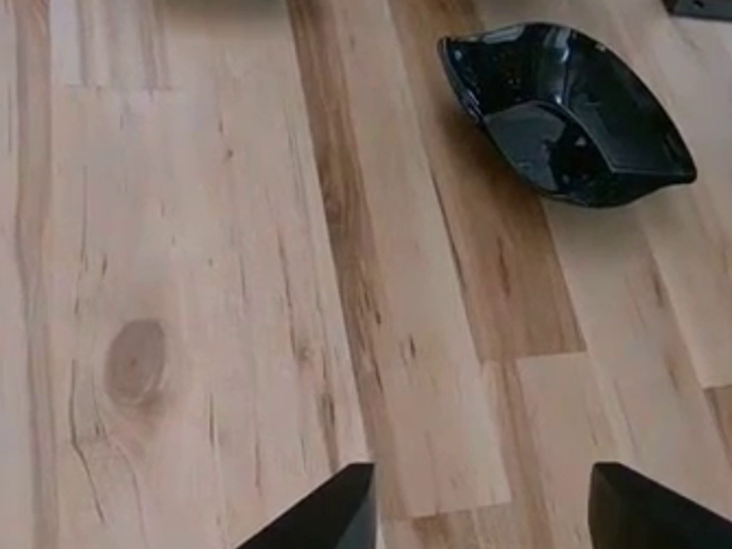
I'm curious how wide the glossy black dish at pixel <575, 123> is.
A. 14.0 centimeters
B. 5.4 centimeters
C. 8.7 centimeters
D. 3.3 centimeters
C
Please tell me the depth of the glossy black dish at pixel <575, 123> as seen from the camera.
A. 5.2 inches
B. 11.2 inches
B
